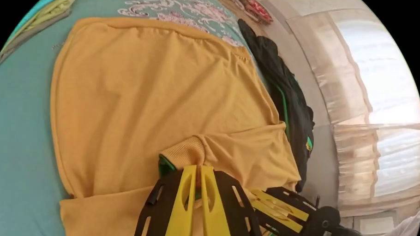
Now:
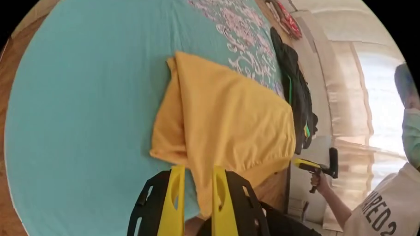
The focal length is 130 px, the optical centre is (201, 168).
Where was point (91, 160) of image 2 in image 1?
out of view
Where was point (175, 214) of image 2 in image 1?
moved
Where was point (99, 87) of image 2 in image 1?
out of view
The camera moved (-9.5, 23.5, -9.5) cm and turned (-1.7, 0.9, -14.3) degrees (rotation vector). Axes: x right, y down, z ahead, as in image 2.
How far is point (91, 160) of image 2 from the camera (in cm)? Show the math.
Match in image 1: out of view, so can't triangulate
Depth ≈ 13.4 cm
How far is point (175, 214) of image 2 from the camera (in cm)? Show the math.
Match in image 1: it moved, so can't triangulate
Depth ≈ 7.6 cm
